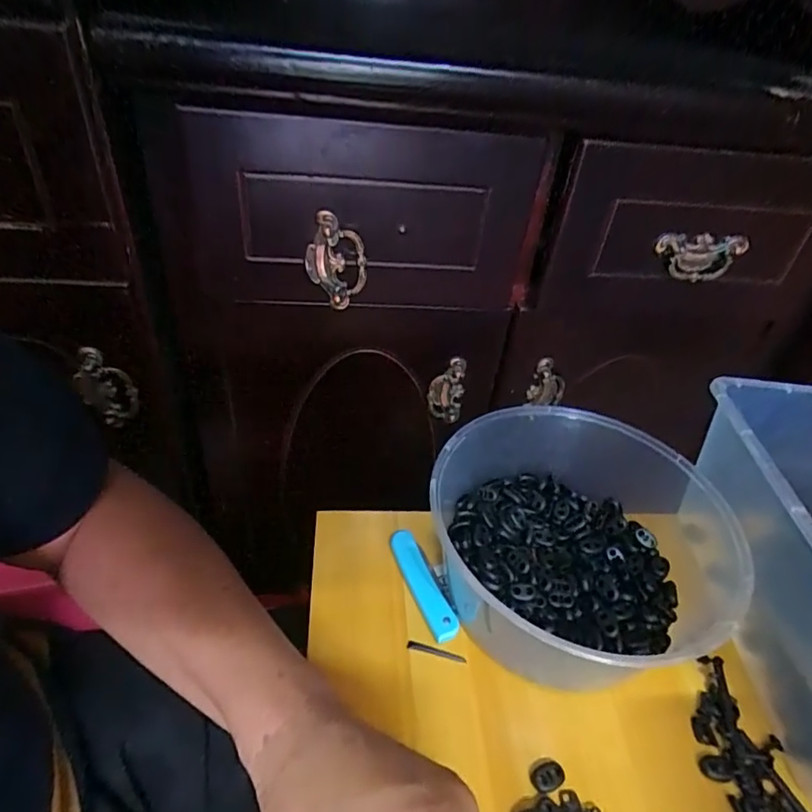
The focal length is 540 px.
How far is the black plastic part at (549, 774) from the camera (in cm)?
34.4
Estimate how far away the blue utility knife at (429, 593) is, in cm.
43.4
